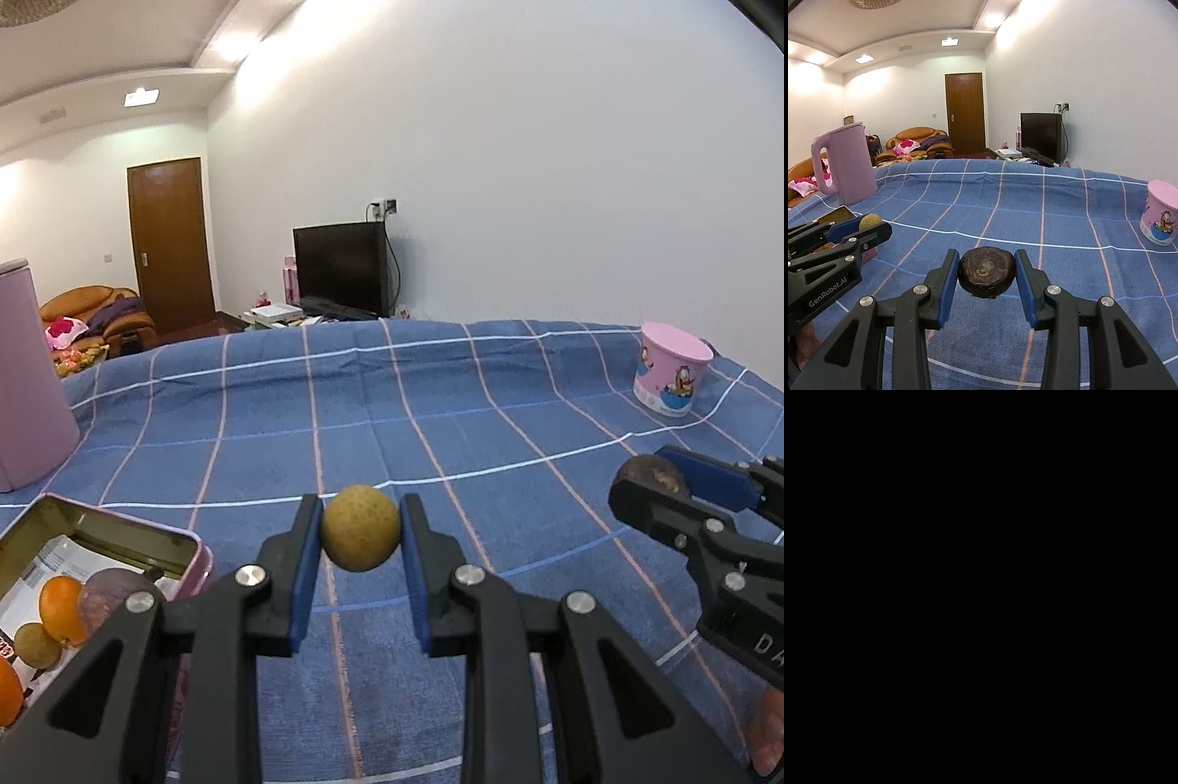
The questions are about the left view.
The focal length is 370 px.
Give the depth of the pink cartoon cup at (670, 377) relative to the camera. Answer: 33.0 cm.
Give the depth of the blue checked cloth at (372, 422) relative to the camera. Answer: 33.4 cm.
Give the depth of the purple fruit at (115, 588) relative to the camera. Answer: 10.8 cm.
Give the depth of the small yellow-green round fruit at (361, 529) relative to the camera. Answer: 10.1 cm.
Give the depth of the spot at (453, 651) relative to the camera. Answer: 6.6 cm.
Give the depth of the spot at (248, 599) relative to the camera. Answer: 6.8 cm.
